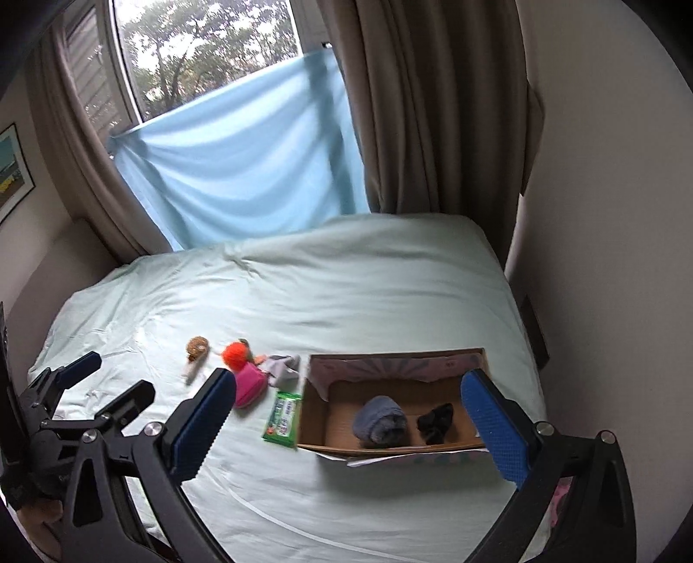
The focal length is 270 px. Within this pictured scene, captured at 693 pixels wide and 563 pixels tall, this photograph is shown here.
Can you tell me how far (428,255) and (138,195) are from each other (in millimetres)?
1445

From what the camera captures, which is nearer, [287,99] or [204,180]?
[287,99]

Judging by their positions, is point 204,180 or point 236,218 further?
point 236,218

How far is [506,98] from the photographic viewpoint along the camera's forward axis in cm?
51.5

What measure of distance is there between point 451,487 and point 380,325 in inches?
15.21

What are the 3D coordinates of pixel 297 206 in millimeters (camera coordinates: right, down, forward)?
(-219, -396, 1119)

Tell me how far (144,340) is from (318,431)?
737mm

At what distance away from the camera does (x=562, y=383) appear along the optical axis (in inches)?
20.00

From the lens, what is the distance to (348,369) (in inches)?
19.28

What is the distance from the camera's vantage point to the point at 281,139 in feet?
2.920

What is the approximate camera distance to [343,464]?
42.0 cm

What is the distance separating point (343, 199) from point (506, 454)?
44.14 inches

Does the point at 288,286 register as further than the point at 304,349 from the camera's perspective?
Yes

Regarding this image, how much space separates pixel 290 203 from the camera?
3.630 ft

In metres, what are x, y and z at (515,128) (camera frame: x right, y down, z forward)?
(0.497, -0.493, 0.549)

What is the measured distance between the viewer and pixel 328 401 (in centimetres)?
50.3

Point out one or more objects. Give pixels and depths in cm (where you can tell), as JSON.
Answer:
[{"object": "green wipes pack", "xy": [284, 417], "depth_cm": 48.5}, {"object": "pale green bed", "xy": [303, 286], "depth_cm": 74.6}, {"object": "pink pouch", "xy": [248, 388], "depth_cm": 53.1}, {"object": "pale grey cloth", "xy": [283, 368], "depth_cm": 54.0}, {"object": "blue sheet", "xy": [243, 165], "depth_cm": 97.4}, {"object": "wall", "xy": [607, 217]}]

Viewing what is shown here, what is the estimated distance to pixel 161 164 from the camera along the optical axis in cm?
94.3
